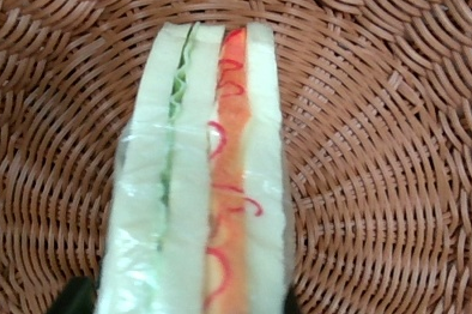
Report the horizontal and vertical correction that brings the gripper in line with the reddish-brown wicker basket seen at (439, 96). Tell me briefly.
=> Translate 11.0 centimetres right and 6.7 centimetres up.
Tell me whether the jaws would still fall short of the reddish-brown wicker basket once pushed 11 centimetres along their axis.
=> no
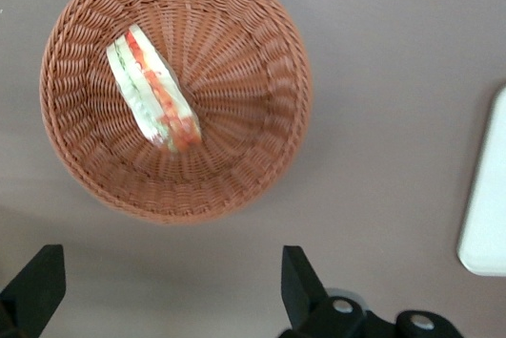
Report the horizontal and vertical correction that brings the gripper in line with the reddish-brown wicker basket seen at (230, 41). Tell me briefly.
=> Translate 4.4 centimetres right and 11.1 centimetres up.
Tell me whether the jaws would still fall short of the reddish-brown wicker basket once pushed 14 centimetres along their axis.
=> yes
